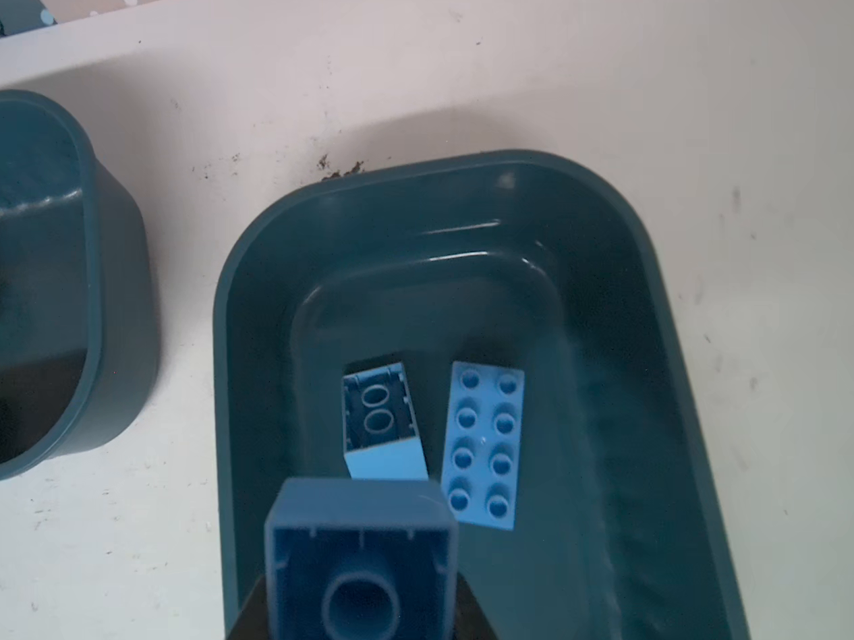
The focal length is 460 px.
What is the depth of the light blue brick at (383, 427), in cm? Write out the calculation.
Actual size ~ 3.1 cm
Edge pixels: (344, 436), (415, 420)
Apparent size = sqrt((415 - 344)**2 + (436 - 420)**2) = 73 px
Depth = focal length * actual size / apparent size = 460 * 3.1 / 73 = 19.5 cm
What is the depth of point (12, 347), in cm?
25.5
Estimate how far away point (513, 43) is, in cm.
25.7
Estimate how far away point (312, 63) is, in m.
0.268
